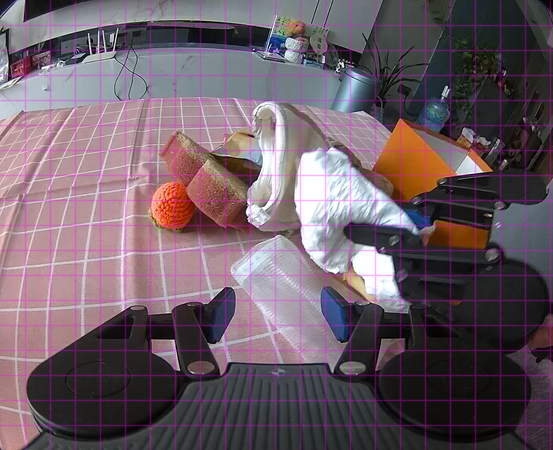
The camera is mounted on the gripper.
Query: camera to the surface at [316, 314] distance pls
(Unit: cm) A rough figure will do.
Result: I'd say 21 centimetres.
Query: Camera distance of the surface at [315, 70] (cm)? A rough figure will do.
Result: Roughly 140 centimetres from the viewpoint.
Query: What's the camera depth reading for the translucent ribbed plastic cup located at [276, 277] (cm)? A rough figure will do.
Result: Estimated at 21 centimetres.
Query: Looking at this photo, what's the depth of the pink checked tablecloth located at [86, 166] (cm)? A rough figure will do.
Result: Roughly 27 centimetres from the viewpoint.
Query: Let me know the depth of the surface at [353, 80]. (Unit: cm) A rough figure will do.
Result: Close to 133 centimetres.
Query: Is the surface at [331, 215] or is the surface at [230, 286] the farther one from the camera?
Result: The surface at [230, 286], I'd say.
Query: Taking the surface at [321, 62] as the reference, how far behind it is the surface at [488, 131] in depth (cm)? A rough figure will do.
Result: My estimate is 69 centimetres.
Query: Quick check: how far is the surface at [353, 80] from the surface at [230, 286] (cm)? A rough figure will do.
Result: Estimated: 155 centimetres.
